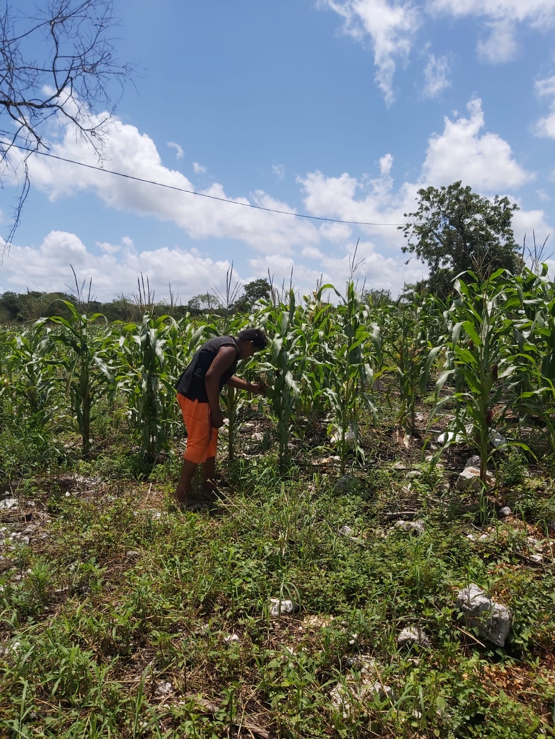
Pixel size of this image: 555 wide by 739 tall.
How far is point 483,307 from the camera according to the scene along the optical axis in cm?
356

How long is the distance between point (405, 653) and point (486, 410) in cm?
185

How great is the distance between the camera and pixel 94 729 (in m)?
1.83

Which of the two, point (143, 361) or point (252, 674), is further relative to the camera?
point (143, 361)

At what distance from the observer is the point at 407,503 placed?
12.2 ft

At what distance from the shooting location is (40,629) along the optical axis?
2.46 meters

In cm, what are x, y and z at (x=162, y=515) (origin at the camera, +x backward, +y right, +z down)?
(-358, -92, 116)

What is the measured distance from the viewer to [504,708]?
182 centimetres

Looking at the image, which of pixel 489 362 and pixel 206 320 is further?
pixel 206 320

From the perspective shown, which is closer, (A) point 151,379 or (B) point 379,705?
(B) point 379,705

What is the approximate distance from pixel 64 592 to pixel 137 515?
34.5 inches

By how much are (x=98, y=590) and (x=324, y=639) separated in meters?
1.38

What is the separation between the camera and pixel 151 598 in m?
2.56

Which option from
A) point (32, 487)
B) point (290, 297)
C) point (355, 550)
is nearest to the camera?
point (355, 550)

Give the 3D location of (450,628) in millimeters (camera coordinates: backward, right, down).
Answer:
(-2352, 903, 1358)

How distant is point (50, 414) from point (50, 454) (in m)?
0.54

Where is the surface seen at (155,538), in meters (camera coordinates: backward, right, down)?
(-3.22, -0.88, 1.21)

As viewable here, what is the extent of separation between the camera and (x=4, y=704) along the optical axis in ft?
6.45

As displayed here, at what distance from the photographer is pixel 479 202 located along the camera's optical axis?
21.0 m

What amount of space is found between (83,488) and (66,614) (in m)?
1.88

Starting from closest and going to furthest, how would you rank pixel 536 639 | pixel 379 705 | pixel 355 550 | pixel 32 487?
pixel 379 705
pixel 536 639
pixel 355 550
pixel 32 487

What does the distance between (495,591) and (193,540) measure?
76.5 inches

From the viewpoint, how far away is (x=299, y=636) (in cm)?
241
